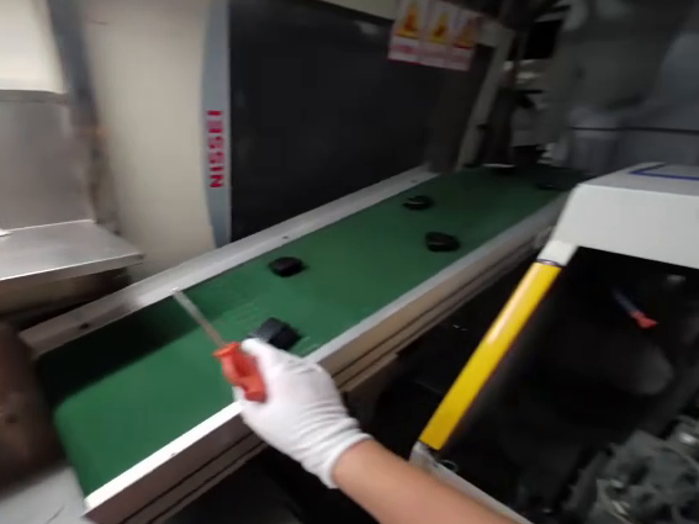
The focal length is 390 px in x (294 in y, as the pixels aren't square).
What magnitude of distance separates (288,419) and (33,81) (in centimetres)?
59.8

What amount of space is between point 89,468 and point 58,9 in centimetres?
78.5

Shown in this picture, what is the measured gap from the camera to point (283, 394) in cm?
33.6

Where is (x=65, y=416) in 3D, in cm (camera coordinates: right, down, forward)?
(-35.5, 25.8, 43.9)

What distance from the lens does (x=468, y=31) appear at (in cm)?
118.7

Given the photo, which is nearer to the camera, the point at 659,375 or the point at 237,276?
the point at 237,276

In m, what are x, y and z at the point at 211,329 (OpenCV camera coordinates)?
(-0.126, 0.081, 0.339)

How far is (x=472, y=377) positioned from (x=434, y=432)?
11.8 centimetres

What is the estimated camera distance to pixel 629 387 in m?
0.957

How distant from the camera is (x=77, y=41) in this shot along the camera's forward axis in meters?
0.489

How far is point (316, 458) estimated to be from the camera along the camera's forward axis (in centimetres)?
31.7

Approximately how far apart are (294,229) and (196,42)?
0.473m

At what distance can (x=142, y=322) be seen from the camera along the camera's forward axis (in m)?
0.655

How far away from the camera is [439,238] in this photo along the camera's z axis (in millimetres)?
729

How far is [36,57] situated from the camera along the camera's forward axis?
420 mm

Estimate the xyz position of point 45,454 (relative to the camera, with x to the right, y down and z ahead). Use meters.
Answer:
(-0.487, 0.413, 0.556)

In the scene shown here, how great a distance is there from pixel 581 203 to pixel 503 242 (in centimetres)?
14.9

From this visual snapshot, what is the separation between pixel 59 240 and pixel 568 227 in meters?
0.703

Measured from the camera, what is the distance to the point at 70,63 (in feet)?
1.642
